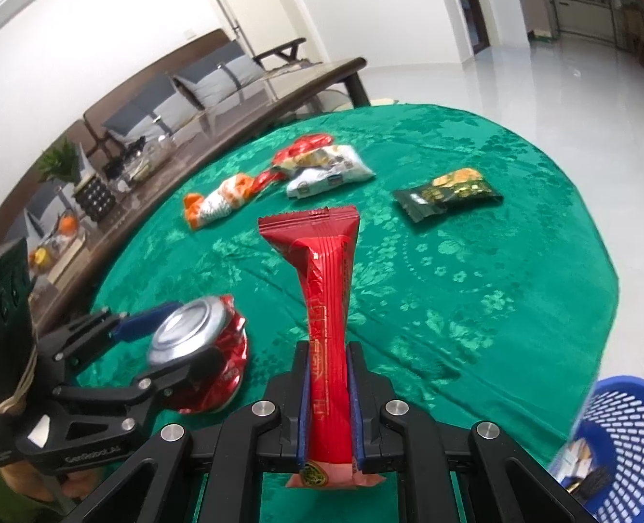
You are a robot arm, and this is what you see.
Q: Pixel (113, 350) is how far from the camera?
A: 28.7 cm.
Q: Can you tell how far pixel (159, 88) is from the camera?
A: 161.0 cm.
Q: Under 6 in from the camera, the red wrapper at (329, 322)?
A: Yes.
